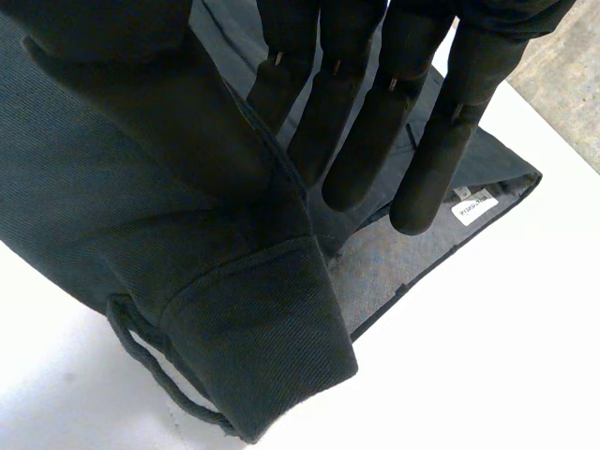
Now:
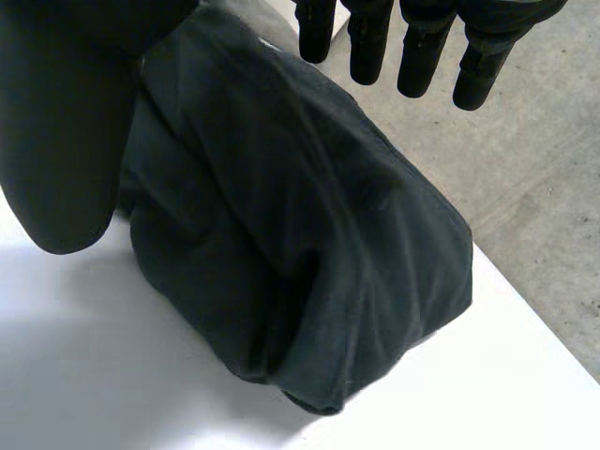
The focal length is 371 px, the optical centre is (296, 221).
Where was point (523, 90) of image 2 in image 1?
out of view
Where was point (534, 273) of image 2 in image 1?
[580, 111]
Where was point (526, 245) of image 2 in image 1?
[573, 83]
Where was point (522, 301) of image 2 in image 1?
[564, 145]
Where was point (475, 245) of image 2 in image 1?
[515, 93]
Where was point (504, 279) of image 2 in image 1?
[546, 125]
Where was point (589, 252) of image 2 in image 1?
out of view
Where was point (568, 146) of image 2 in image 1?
out of view
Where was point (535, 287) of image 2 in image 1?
[581, 129]
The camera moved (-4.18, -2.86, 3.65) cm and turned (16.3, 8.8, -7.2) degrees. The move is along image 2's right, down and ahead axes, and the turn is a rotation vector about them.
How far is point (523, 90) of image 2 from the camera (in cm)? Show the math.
Match in image 1: out of view, so can't triangulate
Depth: about 64.9 cm
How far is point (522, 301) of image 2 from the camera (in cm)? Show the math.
Match in image 1: (564, 145)
Lens distortion: small
With the camera's turn undone = (564, 145) rotated by (-16.3, -8.8, 7.2) degrees = (485, 281)
Disparity in x = 485 - 522 = -37 px
Pixels from centre = 485 - 296 = 189 px
Depth = (focal length * move right - pixels from centre * move ahead) / disparity = (371 * (-4.18) - 189 * 3.65) / (-37) = (-1550.78 - 689.85) / (-37) = -2240.63 / (-37) = 60.6 cm
